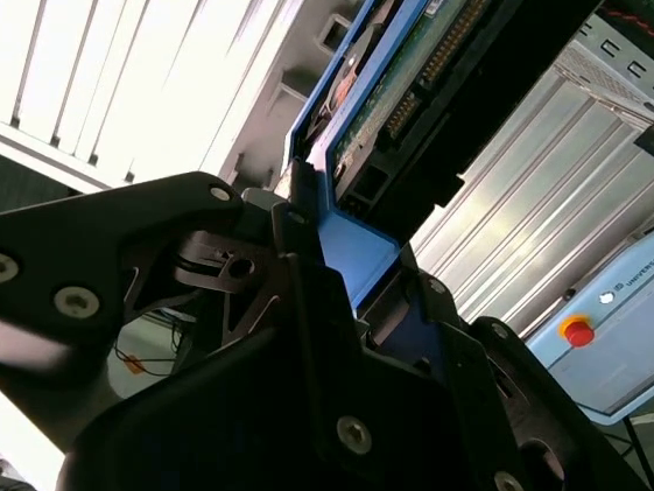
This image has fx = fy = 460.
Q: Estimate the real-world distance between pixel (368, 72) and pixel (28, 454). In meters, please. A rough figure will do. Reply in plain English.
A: Pixel (28, 454) lies at a distance from pixel (368, 72) of about 0.14 meters.
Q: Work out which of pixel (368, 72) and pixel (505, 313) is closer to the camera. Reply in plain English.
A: Of pixel (368, 72) and pixel (505, 313), nearest the camera position is pixel (368, 72).
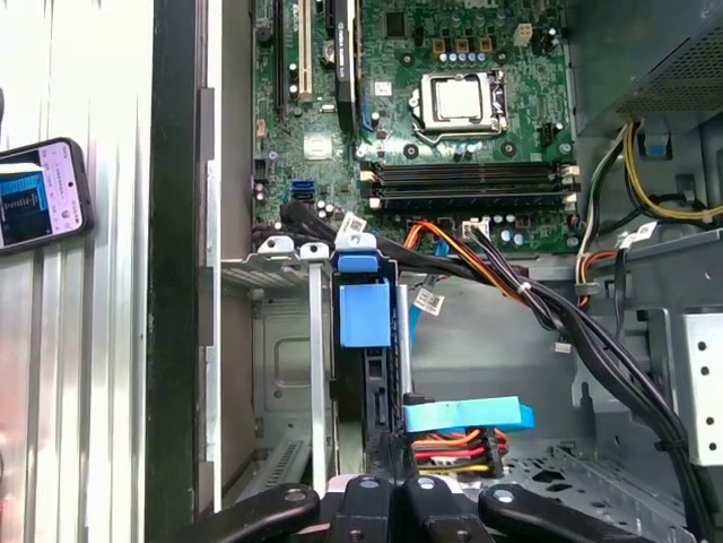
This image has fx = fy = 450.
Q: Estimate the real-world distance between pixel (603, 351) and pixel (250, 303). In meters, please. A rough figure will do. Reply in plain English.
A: Pixel (250, 303) lies at a distance from pixel (603, 351) of about 0.23 meters.
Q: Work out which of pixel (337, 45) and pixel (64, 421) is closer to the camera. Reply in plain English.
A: Of pixel (337, 45) and pixel (64, 421), nearest the camera position is pixel (337, 45).
